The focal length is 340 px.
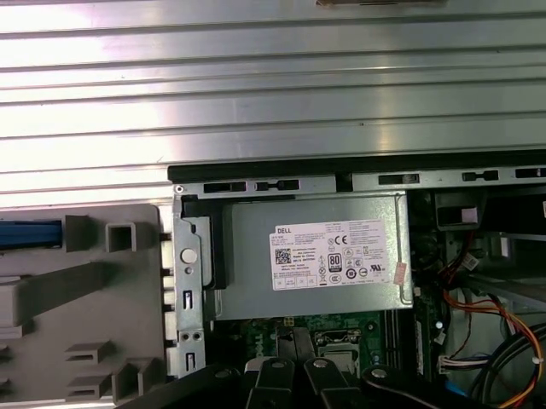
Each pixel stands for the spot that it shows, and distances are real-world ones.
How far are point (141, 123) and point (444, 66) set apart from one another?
1.173 ft

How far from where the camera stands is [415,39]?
0.39 m

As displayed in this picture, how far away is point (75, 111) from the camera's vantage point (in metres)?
0.38

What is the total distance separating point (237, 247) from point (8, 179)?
0.32m

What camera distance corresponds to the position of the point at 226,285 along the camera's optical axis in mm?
220

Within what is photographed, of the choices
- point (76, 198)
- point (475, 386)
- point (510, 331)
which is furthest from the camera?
point (76, 198)

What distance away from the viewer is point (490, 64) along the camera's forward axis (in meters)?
0.39

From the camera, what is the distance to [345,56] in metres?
0.39

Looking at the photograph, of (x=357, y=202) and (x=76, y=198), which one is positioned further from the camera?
(x=76, y=198)

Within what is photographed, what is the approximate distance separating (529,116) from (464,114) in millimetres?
77

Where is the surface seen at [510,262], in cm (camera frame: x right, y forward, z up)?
(26.5, 37.2, -6.0)

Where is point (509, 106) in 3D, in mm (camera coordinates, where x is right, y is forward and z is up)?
(277, 391, 121)

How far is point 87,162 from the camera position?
0.38 metres

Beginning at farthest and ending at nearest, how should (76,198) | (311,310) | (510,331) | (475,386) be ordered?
(76,198), (510,331), (475,386), (311,310)

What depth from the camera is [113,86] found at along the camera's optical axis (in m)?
0.38

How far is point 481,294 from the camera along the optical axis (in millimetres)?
336

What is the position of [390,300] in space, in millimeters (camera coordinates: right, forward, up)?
(78, 223, -61)

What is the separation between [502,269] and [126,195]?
42.6 centimetres

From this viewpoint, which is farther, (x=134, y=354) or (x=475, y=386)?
(x=134, y=354)

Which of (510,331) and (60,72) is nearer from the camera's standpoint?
(510,331)

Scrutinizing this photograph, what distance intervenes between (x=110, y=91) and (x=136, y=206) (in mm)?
136

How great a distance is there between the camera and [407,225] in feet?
0.74

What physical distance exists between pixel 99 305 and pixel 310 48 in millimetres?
375
